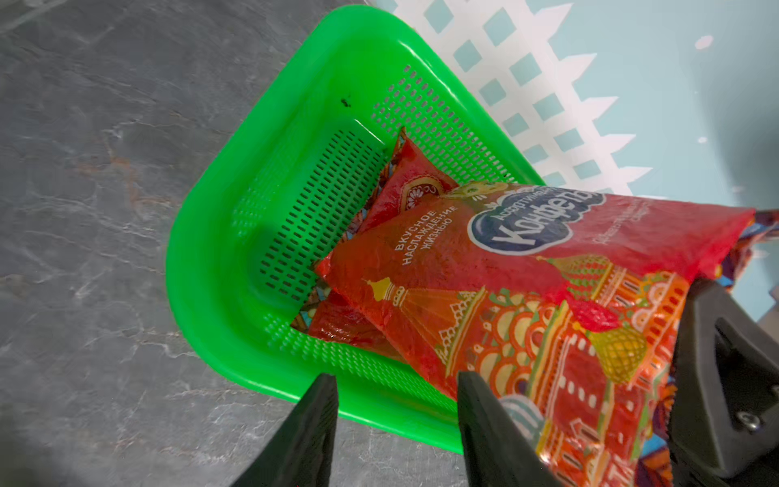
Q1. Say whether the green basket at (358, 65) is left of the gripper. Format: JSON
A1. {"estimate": true}

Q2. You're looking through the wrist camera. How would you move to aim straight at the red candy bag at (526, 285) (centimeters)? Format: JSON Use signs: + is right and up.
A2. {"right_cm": 6.9, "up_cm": 0.3}

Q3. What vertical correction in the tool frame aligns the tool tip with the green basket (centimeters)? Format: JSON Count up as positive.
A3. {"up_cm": 10.6}

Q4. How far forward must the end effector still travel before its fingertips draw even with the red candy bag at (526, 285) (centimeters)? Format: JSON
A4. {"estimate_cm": 5.3}

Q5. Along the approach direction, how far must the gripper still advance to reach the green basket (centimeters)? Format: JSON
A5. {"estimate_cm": 21.5}

